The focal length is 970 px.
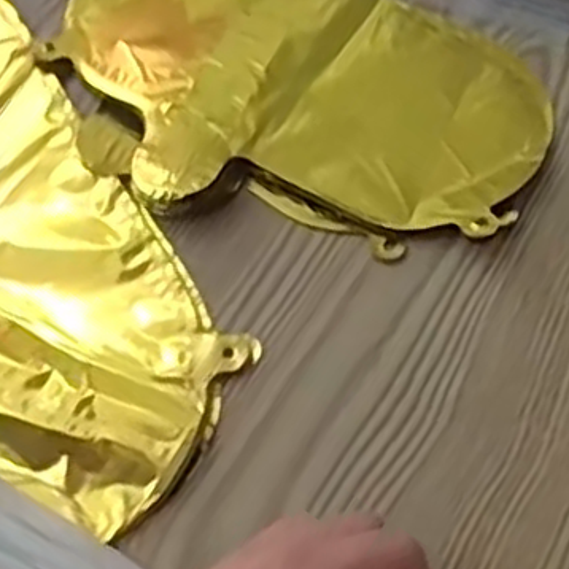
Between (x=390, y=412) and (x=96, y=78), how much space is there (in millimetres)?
218

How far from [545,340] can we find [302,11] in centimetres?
20.7

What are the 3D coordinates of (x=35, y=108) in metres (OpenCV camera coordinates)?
(-0.118, -0.084, 0.465)

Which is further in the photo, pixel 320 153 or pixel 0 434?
pixel 320 153

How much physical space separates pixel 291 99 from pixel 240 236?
73 millimetres

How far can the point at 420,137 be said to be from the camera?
430 millimetres

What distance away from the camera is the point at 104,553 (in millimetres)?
357

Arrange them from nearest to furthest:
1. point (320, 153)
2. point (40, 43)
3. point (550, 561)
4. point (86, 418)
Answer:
point (550, 561) < point (86, 418) < point (320, 153) < point (40, 43)

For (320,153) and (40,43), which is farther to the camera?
(40,43)

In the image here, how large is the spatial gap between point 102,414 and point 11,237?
9.8 cm

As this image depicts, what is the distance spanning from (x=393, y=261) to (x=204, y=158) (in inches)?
3.75

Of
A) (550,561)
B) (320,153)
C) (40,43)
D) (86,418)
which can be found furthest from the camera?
(40,43)

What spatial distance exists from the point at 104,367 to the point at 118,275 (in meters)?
0.04

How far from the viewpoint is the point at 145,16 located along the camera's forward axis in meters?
0.48

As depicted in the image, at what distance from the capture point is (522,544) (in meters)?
0.35

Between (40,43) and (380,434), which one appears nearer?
(380,434)

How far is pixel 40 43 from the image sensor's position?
48.4 centimetres

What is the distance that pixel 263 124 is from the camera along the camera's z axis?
1.443ft

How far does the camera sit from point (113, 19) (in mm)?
484

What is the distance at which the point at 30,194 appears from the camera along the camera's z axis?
43.8cm

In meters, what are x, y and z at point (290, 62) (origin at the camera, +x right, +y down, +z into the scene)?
(0.003, -0.107, 0.460)

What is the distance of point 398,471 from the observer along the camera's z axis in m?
0.36

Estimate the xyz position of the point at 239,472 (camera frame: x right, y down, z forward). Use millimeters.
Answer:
(-17, 70, 371)
